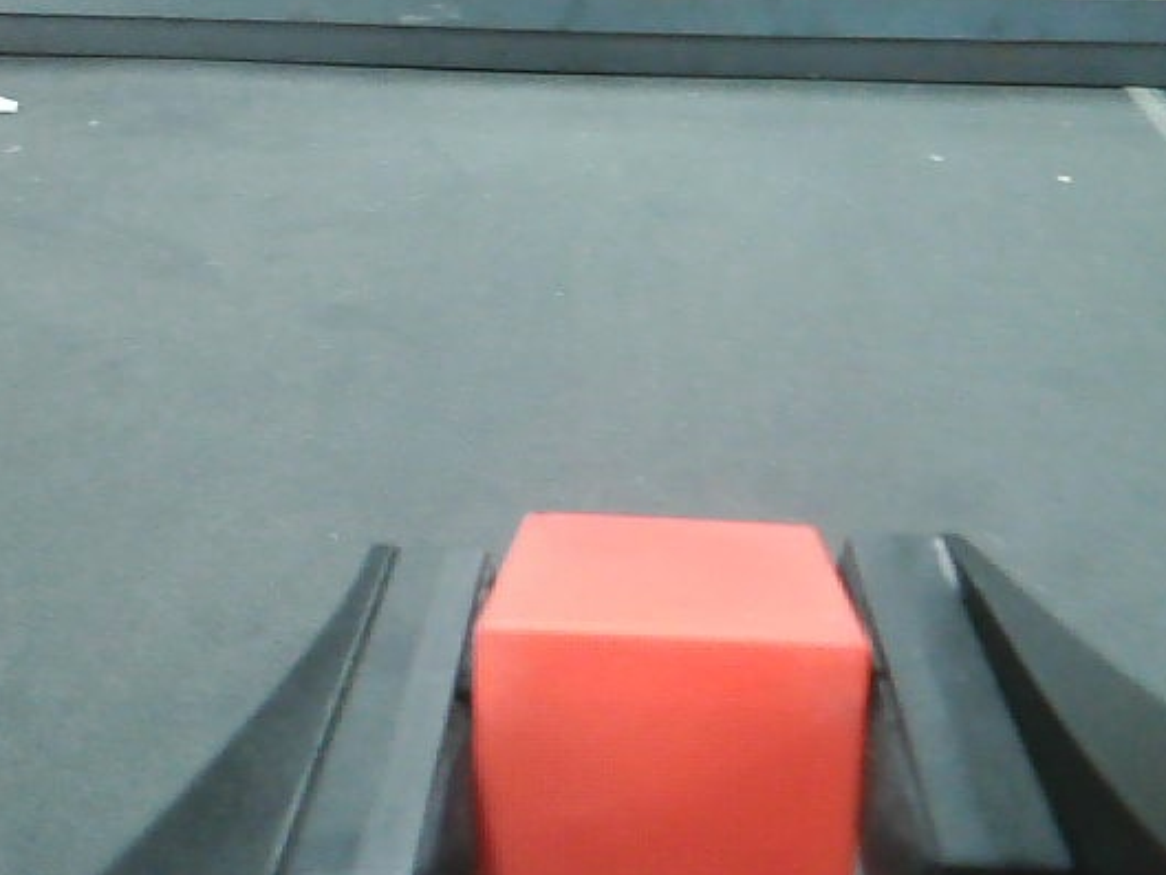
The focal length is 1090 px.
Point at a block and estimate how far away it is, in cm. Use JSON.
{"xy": [668, 693], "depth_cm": 9.2}
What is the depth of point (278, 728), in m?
0.084
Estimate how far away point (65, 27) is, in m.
1.044
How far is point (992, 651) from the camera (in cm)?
9.1
